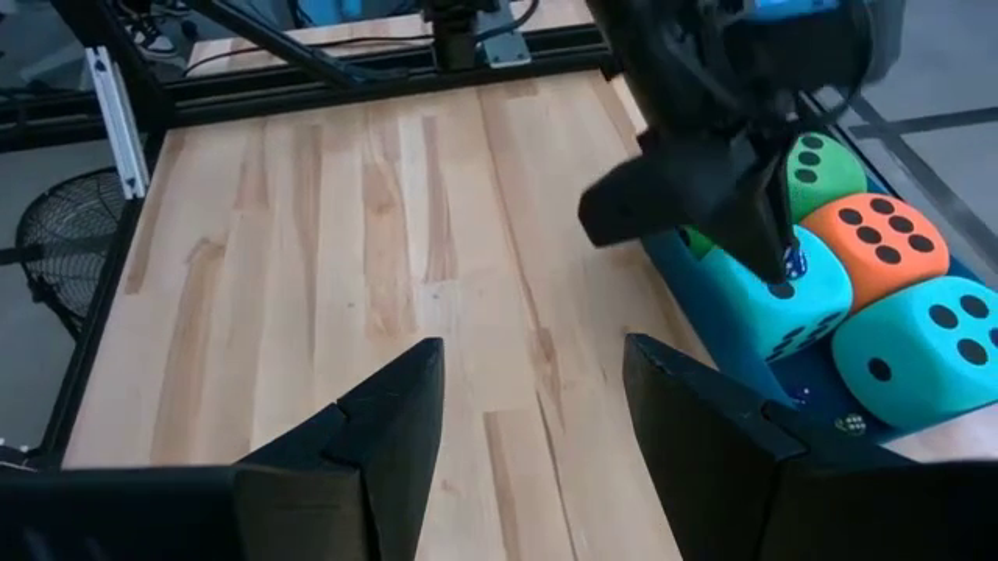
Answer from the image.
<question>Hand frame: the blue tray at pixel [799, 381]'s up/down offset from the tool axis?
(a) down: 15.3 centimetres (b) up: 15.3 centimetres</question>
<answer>a</answer>
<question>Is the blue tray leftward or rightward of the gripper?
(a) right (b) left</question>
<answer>a</answer>
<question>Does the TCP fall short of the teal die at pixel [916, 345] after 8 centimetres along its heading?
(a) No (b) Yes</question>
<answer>b</answer>
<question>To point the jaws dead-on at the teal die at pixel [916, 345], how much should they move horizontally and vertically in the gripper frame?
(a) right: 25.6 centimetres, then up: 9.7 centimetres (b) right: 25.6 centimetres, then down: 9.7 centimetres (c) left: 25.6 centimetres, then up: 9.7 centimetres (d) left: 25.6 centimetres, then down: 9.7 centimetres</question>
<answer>b</answer>
